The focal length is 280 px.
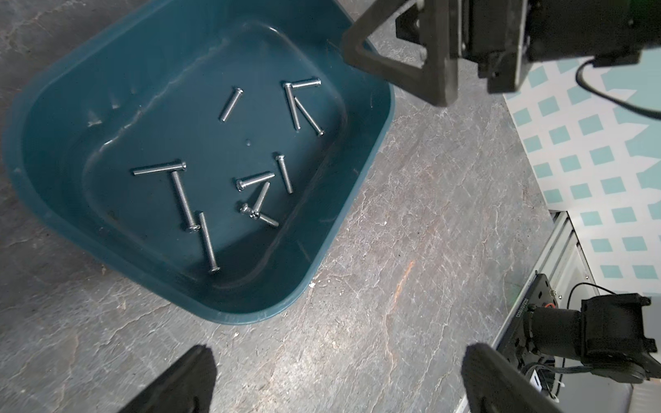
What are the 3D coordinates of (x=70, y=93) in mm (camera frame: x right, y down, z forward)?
(-129, -53, 139)

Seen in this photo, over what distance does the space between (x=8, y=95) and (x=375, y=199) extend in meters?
0.29

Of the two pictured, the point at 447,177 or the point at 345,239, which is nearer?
the point at 345,239

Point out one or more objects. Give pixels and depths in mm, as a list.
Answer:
- screws (208, 241): 203 mm
- storage box (55, 138): 143 mm

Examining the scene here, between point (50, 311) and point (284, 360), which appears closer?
point (50, 311)

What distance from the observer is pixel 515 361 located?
1.252ft

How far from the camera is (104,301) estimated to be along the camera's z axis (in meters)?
0.17

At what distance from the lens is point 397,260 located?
1.018 ft

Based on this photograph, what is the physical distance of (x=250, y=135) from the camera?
9.41 inches

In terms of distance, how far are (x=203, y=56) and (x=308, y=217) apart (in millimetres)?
150

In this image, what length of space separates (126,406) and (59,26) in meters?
0.23

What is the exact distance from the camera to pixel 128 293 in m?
0.18

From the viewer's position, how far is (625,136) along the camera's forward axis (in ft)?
1.60

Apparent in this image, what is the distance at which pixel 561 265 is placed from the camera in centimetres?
54.0

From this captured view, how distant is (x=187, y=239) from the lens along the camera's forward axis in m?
0.20

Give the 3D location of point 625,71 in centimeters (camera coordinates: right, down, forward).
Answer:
(49.9, -21.3, 45.5)

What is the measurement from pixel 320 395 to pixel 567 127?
0.65 metres

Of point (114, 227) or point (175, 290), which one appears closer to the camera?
point (175, 290)
